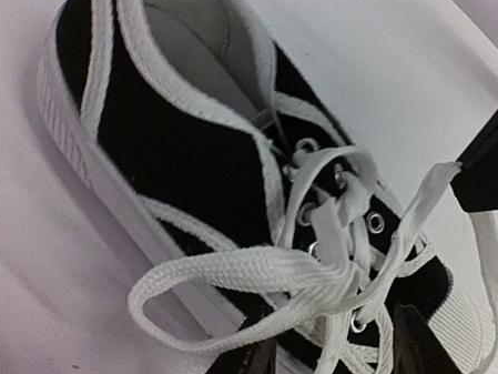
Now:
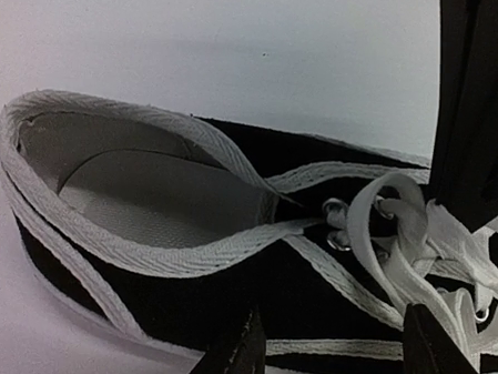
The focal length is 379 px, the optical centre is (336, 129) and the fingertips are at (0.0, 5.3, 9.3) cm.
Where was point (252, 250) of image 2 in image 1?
[231, 123]
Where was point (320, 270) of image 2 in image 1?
[266, 176]
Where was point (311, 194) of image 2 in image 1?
[297, 129]
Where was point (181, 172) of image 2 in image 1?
[205, 65]
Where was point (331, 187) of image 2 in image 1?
[315, 131]
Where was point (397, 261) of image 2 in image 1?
[327, 212]
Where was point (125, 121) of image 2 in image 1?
out of view
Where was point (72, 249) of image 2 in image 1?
[111, 22]
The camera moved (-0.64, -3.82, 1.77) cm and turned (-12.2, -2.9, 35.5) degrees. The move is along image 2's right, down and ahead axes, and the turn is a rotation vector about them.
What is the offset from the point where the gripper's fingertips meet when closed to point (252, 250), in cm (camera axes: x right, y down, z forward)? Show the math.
Match in image 1: (231, 123)
Lens distortion: small
Corrected for the turn = (231, 123) rotated by (12.2, 2.9, -35.5) degrees = (241, 104)
Disparity in y = 104 - 250 = -146 px
Pixels from centre = 104 - 129 = -25 px
Depth = (focal length × move down - pixels from centre × move ahead) / disparity = (379 × (-3.82) - (-25) × 1.77) / (-146) = (-1447.78 - (-44.25)) / (-146) = -1403.53 / (-146) = 9.6 cm
Right of the camera ≈ -2.3 cm
Down from the camera ≈ 3.3 cm
Offset = (right, down, depth) - fingertips = (-2.3, 3.3, 9.6) - (0.0, 5.3, 9.3) = (-2.3, -2.0, 0.3) cm
Would the fingertips close on that exact spot? maybe
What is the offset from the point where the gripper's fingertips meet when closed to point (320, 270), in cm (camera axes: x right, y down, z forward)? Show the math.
Match in image 1: (266, 176)
Lens distortion: small
Corrected for the turn = (266, 176) rotated by (12.2, 2.9, -35.5) degrees = (301, 126)
Disparity in y = 126 - 270 = -144 px
Pixels from centre = 126 - 129 = -3 px
Depth = (focal length × move down - pixels from centre × move ahead) / disparity = (379 × (-3.82) - (-3) × 1.77) / (-144) = (-1447.78 - (-5.31)) / (-144) = -1442.47 / (-144) = 10.0 cm
Right of the camera ≈ -0.4 cm
Down from the camera ≈ 3.9 cm
Offset = (right, down, depth) - fingertips = (-0.4, 3.9, 10.0) - (0.0, 5.3, 9.3) = (-0.4, -1.4, 0.7) cm
Would the fingertips close on that exact spot? maybe
